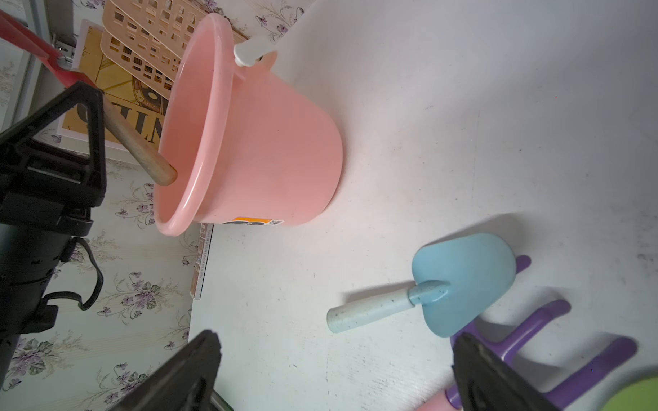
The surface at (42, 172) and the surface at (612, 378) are 0.405 metres apart.
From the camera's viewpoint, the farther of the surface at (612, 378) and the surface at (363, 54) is the surface at (363, 54).
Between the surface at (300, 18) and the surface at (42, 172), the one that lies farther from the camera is the surface at (300, 18).
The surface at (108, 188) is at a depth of 0.645 metres.
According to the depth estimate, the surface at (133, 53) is 0.550 metres from the camera.
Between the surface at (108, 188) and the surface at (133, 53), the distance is 0.327 metres.
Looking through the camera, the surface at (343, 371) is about 0.288 metres away.
